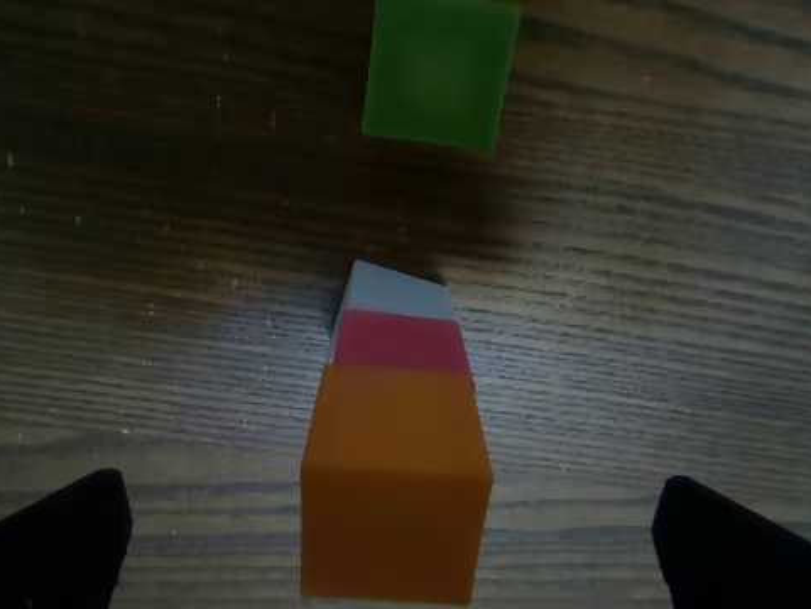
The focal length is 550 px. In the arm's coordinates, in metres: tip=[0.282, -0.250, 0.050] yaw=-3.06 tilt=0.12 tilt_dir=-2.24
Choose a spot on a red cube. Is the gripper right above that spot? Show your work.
Red cube: pixel (401, 344)
Going straight down, the gripper lands at: (386, 508)
Error right in the image ~ 0.004 m
Error up in the image ~ 0.023 m
Image right, in the arm's axes = (cos(yaw), sin(yaw)) = (cos(-3.06), sin(-3.06)) = (-0.997, -0.082)
Image up, in the arm's axes = (-sin(yaw), cos(yaw)) = (0.082, -0.997)
Move = error right * image right + error up * image up = 0.004 * (-0.997, -0.082) + 0.023 * (0.082, -0.997) = (-0.002, -0.023) m
Target = tip + move = (0.282, -0.250) + (-0.002, -0.023) = (0.280, -0.273) m
Length of the move = sqrt((-0.002)**2 + (-0.023)**2) = 0.023 m
Lined up (within 0.02 m)? 0.023 >= 0.02, so no
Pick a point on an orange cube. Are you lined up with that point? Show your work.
Orange cube: pixel (397, 491)
Going straight down, the gripper lands at: (386, 508)
Error right in the image ~ 0.001 m
Error up in the image ~ 0.018 m
Image right, in the arm's axes = (cos(yaw), sin(yaw)) = (cos(-3.06), sin(-3.06)) = (-0.997, -0.082)
Image up, in the arm's axes = (-sin(yaw), cos(yaw)) = (0.082, -0.997)
Move = error right * image right + error up * image up = 0.001 * (-0.997, -0.082) + 0.018 * (0.082, -0.997) = (0.000, -0.018) m
Target = tip + move = (0.282, -0.250) + (0.000, -0.018) = (0.282, -0.268) m
Length of the move = sqrt(0.000**2 + (-0.018)**2) = 0.018 m
Lined up (within 0.02 m)? 0.018 < 0.02, so yes
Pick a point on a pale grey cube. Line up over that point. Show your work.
Pale grey cube: pixel (397, 291)
Going straight down, the gripper lands at: (386, 508)
Error right in the image ~ 0.004 m
Error up in the image ~ 0.024 m
Image right, in the arm's axes = (cos(yaw), sin(yaw)) = (cos(-3.06), sin(-3.06)) = (-0.997, -0.082)
Image up, in the arm's axes = (-sin(yaw), cos(yaw)) = (0.082, -0.997)
Move = error right * image right + error up * image up = 0.004 * (-0.997, -0.082) + 0.024 * (0.082, -0.997) = (-0.002, -0.024) m
Target = tip + move = (0.282, -0.250) + (-0.002, -0.024) = (0.280, -0.274) m
Length of the move = sqrt((-0.002)**2 + (-0.024)**2) = 0.024 m
Lined up before moving (within 0.02 m)? 0.024 >= 0.02, so no
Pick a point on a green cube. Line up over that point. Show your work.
Green cube: pixel (441, 71)
Going straight down, the gripper lands at: (386, 508)
Error right in the image ~ 0.012 m
Error up in the image ~ 0.071 m
Image right, in the arm's axes = (cos(yaw), sin(yaw)) = (cos(-3.06), sin(-3.06)) = (-0.997, -0.082)
Image up, in the arm's axes = (-sin(yaw), cos(yaw)) = (0.082, -0.997)
Move = error right * image right + error up * image up = 0.012 * (-0.997, -0.082) + 0.071 * (0.082, -0.997) = (-0.006, -0.072) m
Target = tip + move = (0.282, -0.250) + (-0.006, -0.072) = (0.276, -0.322) m
Length of the move = sqrt((-0.006)**2 + (-0.072)**2) = 0.072 m
Lined up before moving (within 0.02 m)? 0.072 >= 0.02, so no
